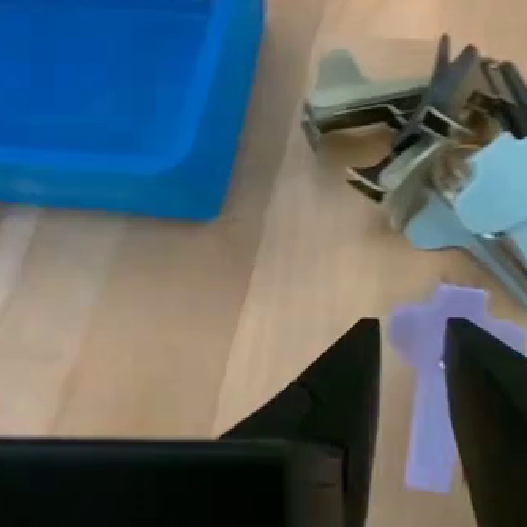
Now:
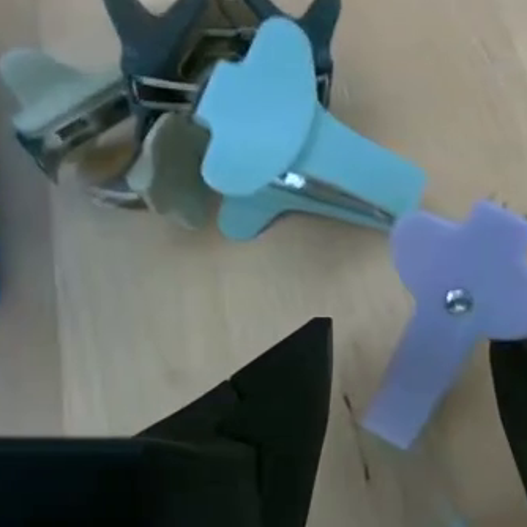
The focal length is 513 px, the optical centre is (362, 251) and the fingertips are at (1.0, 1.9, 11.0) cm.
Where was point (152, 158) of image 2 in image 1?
[410, 171]
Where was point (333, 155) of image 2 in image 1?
out of view
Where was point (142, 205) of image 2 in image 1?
[378, 198]
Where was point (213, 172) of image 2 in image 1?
[464, 211]
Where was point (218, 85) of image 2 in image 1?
[497, 151]
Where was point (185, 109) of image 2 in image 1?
[445, 142]
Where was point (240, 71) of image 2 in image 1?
[517, 148]
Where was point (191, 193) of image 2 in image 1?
[407, 201]
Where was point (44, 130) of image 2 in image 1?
[326, 109]
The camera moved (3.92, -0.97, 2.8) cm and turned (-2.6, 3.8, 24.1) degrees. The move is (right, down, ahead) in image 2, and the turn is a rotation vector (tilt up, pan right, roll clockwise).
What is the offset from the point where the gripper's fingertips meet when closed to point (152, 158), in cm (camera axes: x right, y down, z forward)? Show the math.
In image 1: (410, 171)
Lens distortion: small
With the camera's turn undone = (410, 171) rotated by (2.6, -3.8, -24.1) degrees = (335, 142)
Disparity in x = 335 - 152 = 183 px
Pixels from centre = 335 - 362 = -27 px
Depth = (focal length * move right - pixels from centre * move ahead) / disparity = (513 * 3.92 - (-27) * 2.8) / 183 = (2010.96 - (-75.6)) / 183 = 2086.56 / 183 = 11.4 cm
Right of the camera = (x - centre x) * depth / focal length = (152 - 362) * 11.4 / 513 = -4.7 cm
Down from the camera = (y - centre y) * depth / focal length = (158 - 251) * 11.4 / 513 = -2.1 cm
Offset = (right, down, depth) - fingertips = (-4.7, -2.1, 11.4) - (1.0, 1.9, 11.0) = (-5.7, -4.0, 0.4) cm
If I closed now, would that point be between the fingertips? no
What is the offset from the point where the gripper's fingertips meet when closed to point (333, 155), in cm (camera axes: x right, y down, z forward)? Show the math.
In image 1: out of view, so can't triangulate
Depth ~ 10.9 cm
Right of the camera = (x - centre x) * depth / focal length = (333 - 362) * 10.9 / 513 = -0.6 cm
Down from the camera = (y - centre y) * depth / focal length = (155 - 251) * 10.9 / 513 = -2.0 cm
Offset = (right, down, depth) - fingertips = (-0.6, -2.0, 10.9) - (1.0, 1.9, 11.0) = (-1.6, -3.9, -0.1) cm
If I closed now, would that point be between the fingertips? no
